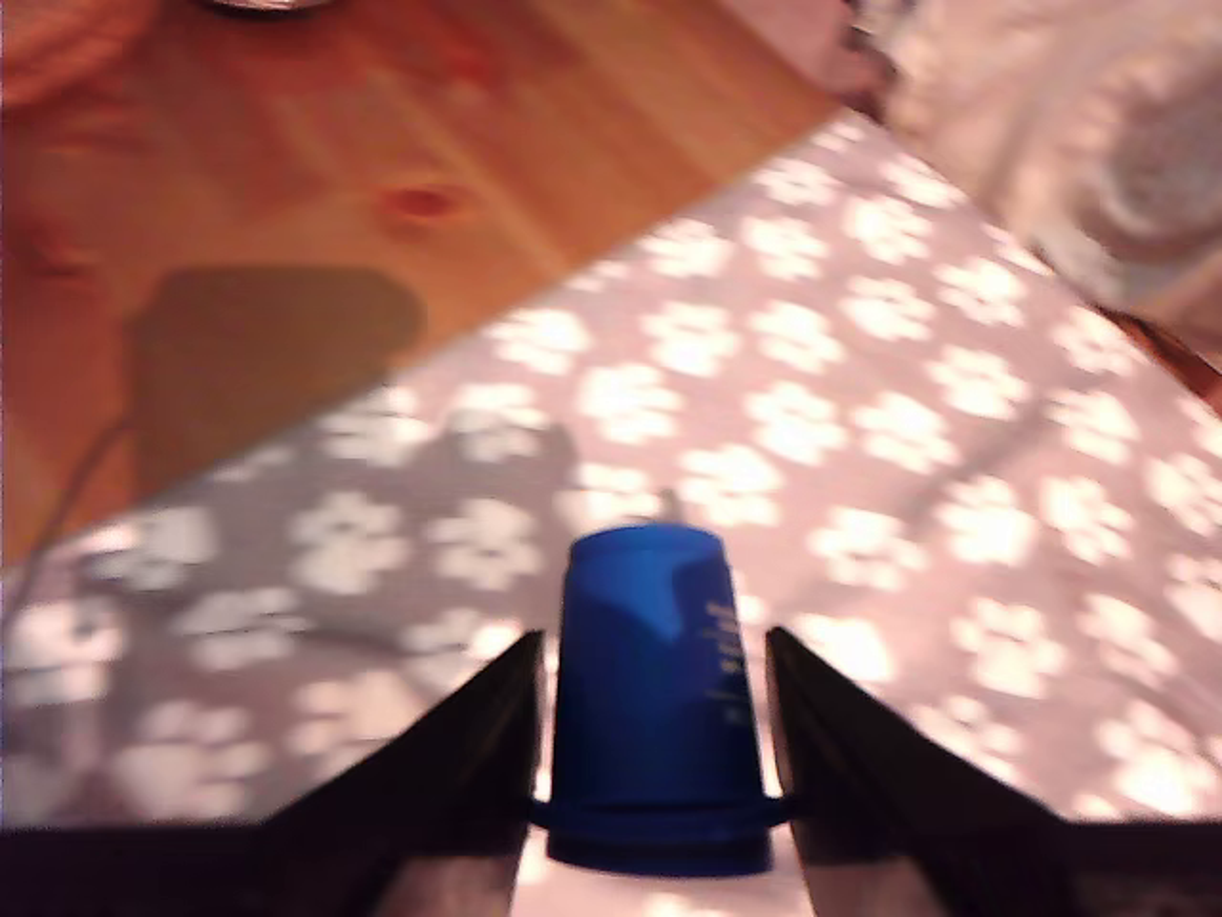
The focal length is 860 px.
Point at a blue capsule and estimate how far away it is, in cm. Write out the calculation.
Position in the image: (650, 723)
Edge pixels: (650, 876), (699, 530)
Size in the image = sqrt((699 - 650)^2 + (876 - 530)^2) = 349 px
Actual size ≈ 4.3 cm
Depth = focal length * actual size / size in the image = 860 * 4.3 / 349 = 10.6 cm
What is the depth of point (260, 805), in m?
0.231
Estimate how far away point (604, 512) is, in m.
0.287
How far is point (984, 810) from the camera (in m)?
0.078
